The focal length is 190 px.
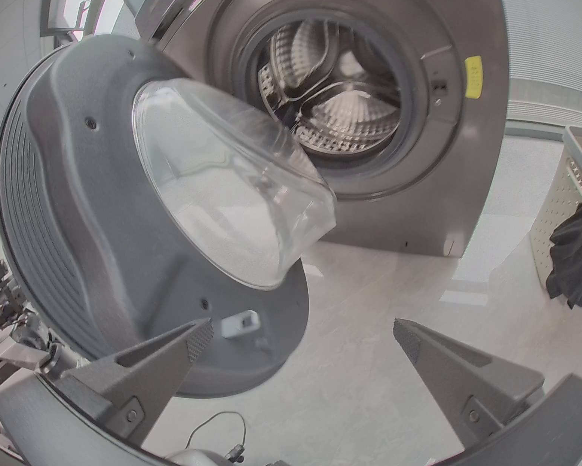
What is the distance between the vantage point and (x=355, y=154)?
38.4cm

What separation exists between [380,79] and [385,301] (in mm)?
603

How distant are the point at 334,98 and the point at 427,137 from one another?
386mm

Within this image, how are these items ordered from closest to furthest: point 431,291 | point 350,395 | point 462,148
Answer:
point 462,148
point 350,395
point 431,291

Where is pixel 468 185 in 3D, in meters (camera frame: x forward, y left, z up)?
(0.259, -0.311, 0.080)

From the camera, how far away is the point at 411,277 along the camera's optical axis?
489 millimetres

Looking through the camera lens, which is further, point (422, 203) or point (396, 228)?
point (396, 228)

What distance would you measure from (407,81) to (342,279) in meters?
0.527

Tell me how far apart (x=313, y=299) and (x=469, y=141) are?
55.5 centimetres

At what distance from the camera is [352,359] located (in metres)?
0.439

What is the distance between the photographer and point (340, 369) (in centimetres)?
43.7

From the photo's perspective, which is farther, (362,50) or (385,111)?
(385,111)

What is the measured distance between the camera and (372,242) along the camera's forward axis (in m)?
0.549

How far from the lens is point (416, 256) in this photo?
20.30 inches

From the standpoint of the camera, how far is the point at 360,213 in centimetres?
46.1

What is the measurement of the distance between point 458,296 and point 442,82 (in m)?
0.491

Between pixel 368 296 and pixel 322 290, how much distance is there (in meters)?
0.142

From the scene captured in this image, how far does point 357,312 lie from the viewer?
51.0cm

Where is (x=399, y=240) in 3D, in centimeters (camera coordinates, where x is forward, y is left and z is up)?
(48.3, -29.2, -2.2)

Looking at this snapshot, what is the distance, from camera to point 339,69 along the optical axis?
1.384 ft

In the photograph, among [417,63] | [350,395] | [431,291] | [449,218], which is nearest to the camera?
[417,63]

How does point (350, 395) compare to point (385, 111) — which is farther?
point (385, 111)

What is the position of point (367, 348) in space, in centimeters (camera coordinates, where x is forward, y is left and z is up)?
(44.0, -19.3, -29.9)
